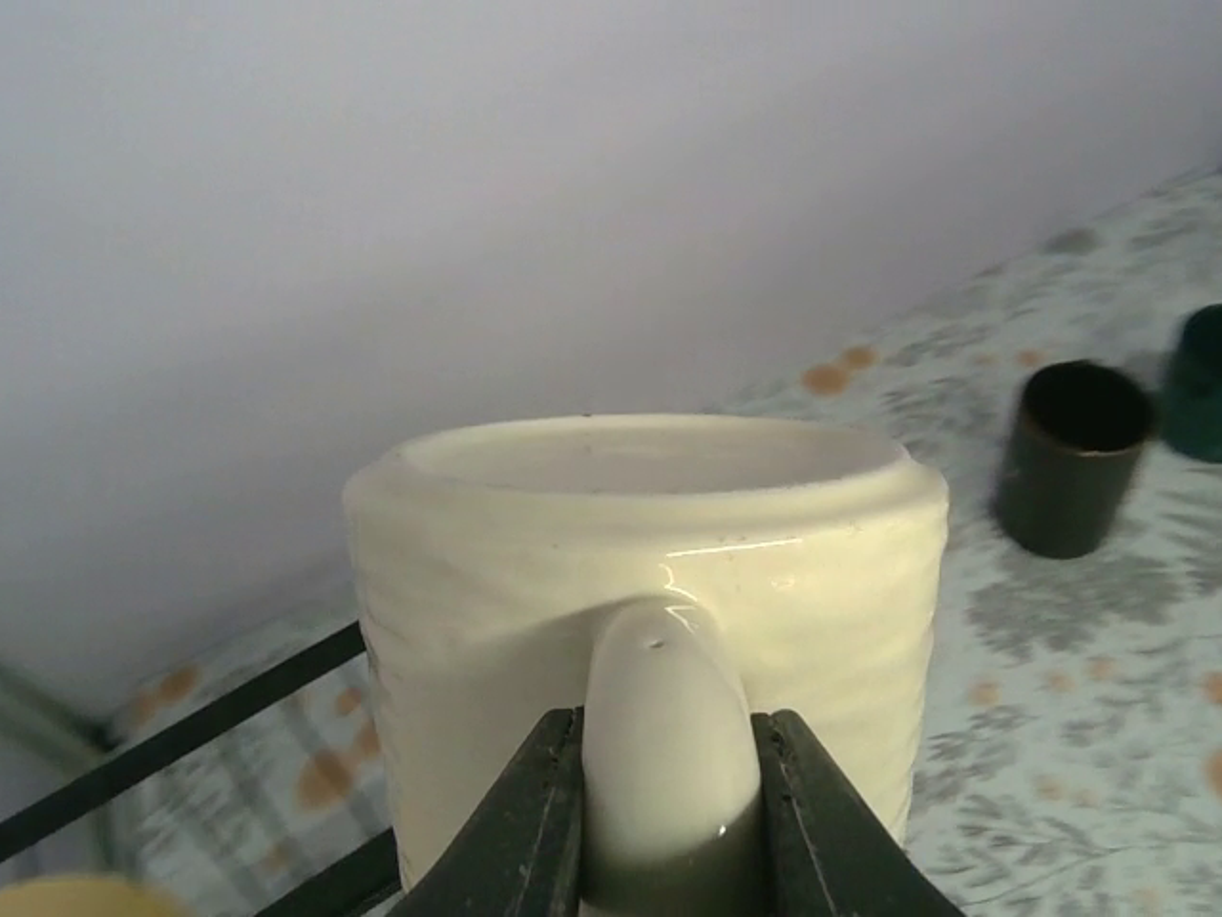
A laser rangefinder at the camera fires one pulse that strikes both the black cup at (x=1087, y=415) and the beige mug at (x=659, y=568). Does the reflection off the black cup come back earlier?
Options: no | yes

no

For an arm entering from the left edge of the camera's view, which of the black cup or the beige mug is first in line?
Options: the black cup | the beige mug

the beige mug

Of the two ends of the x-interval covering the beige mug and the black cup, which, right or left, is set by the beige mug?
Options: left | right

left

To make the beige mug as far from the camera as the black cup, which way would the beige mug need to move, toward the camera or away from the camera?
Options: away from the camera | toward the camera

away from the camera

